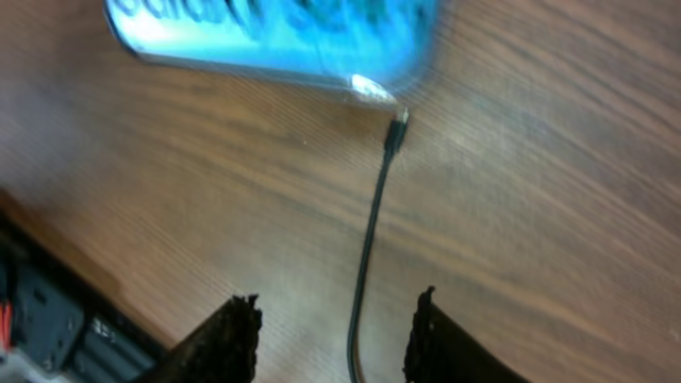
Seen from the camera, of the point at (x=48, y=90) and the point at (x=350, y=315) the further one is the point at (x=48, y=90).
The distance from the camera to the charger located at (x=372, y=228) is 242 mm.
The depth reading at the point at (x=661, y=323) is 205 mm.
